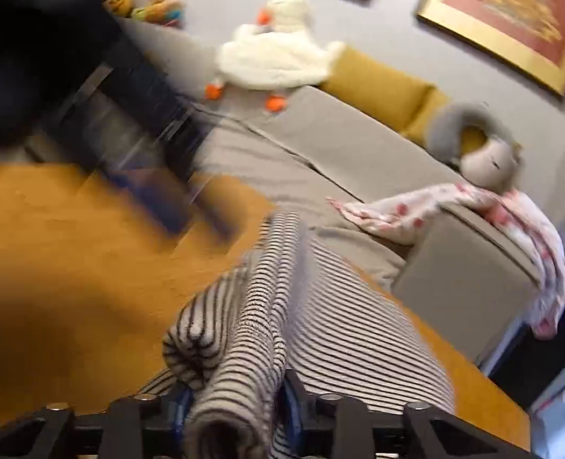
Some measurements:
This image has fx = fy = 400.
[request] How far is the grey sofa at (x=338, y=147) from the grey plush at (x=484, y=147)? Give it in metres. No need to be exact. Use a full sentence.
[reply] In the real scene, the grey sofa at (x=338, y=147) and the grey plush at (x=484, y=147) are separated by 0.52 m, point to point.
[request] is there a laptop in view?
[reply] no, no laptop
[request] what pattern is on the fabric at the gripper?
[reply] thin dark and light stripes
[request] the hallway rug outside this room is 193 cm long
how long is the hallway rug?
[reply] 193 cm
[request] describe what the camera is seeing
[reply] A gripper is at a piece of striped cloth over a wooden surface, with a grey sofa holding plush toys, a yellow cushion and a patterned blanket behind it.
